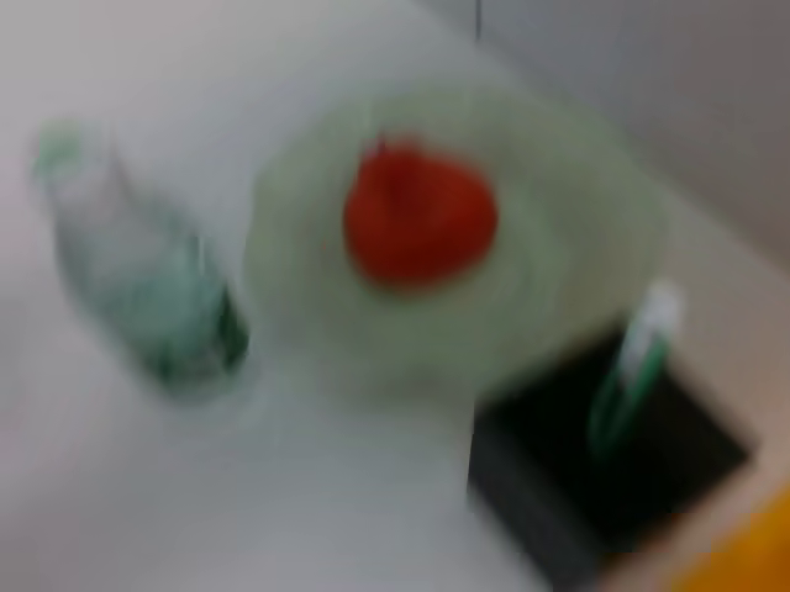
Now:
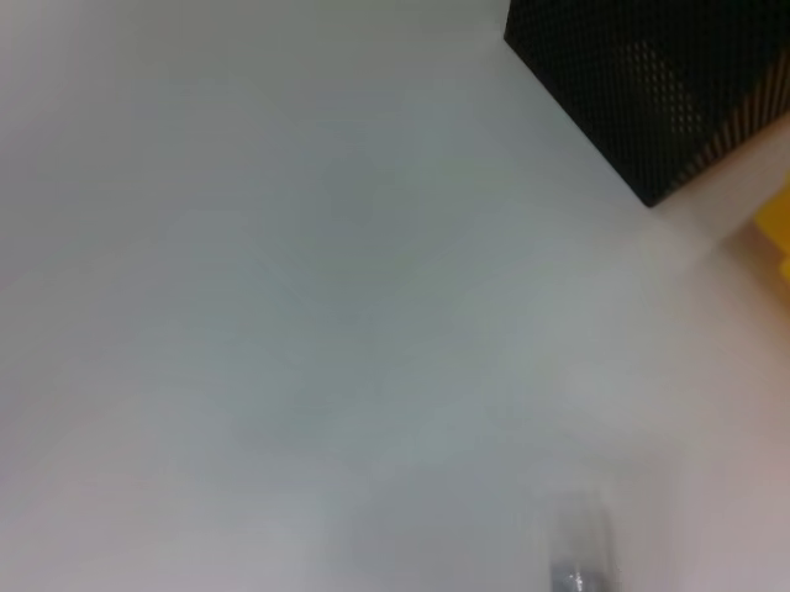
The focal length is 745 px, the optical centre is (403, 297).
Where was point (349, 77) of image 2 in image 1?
[366, 534]
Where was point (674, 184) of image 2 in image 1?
out of view
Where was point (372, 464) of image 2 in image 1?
out of view
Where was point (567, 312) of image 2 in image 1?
out of view
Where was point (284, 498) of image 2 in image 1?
out of view
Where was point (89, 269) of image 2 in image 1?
out of view
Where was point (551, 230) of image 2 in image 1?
out of view
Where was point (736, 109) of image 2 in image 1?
out of view
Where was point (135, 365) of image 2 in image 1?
out of view
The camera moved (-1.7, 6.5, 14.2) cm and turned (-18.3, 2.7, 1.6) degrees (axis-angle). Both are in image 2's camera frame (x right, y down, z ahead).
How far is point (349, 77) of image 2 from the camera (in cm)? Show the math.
Match in image 1: (366, 534)
Lens distortion: small
Without the rotation = (366, 534) rotated by (18.3, -2.7, -1.6) degrees = (336, 290)
Disparity in y = 290 − 77 = 213 px
Pixels from centre = 290 − 297 = -7 px
Depth = (focal length × move down − pixels from centre × move ahead) ÷ disparity = (745 × 6.5 − (-7) × 14.2) ÷ 213 = (4842.5 − (-99.4)) ÷ 213 = 4941.9 ÷ 213 = 23.2 cm
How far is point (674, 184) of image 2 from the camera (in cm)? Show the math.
Match in image 1: out of view, so can't triangulate
Depth by eye ≈ 20.4 cm
